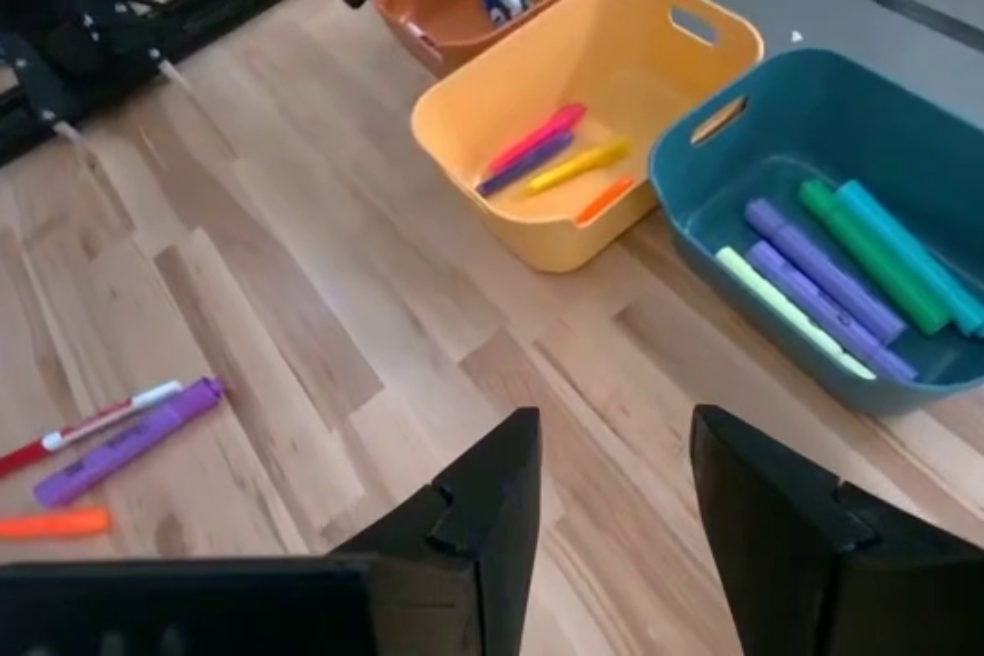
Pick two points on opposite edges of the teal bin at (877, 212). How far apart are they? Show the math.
Real size ≈ 15.1 cm
Opposite edges: (769, 335), (960, 119)
Apparent size = √((960 − 769)² + (335 − 119)²) = 288 px
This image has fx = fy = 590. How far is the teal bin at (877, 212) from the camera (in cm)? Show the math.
Distance = focal length × real size ÷ apparent size = 590 × 15.1 ÷ 288 = 30.9 cm
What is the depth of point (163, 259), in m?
0.460
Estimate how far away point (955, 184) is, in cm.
33.1
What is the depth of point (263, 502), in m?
0.355
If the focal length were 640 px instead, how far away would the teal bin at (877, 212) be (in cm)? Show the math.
Distance = focal length × real size ÷ apparent size = 640 × 15.1 ÷ 288 = 33.6 cm
